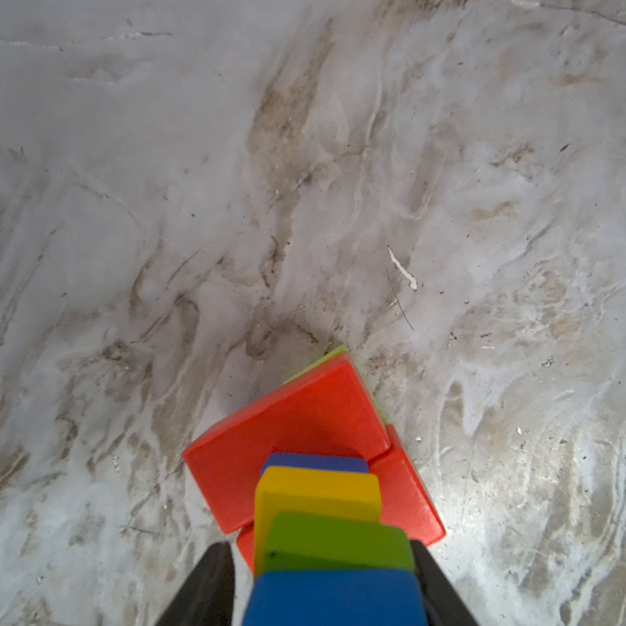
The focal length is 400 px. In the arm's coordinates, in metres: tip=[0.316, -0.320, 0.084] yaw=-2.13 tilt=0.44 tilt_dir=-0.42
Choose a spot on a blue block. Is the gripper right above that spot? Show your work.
Blue block: pixel (328, 624)
Where the gripper would land: (328, 461)
Offset right in the picture ≈ 0.004 m
Offset up in the picture ≈ 0.009 m, ignoring height (the point only appears below the landing spot because of the viewpoint)
Picture right, in the arm's axes = (cos(yaw), sin(yaw)) = (cos(-2.13), sin(-2.13)) = (-0.531, -0.848)
Picture up, in the arm's axes = (-sin(yaw), cos(yaw)) = (0.848, -0.531)
Move = offset right · picture right + offset up · picture up = 0.004 · (-0.531, -0.848) + 0.009 · (0.848, -0.531) = (0.006, -0.008) m
New position = tip + move = (0.316, -0.320) + (0.006, -0.008) = (0.322, -0.328) m
Distance to move = √(0.006² + (-0.008)²) = 0.010 m
Lined up (within 0.02 m)? 0.010 < 0.02, so yes
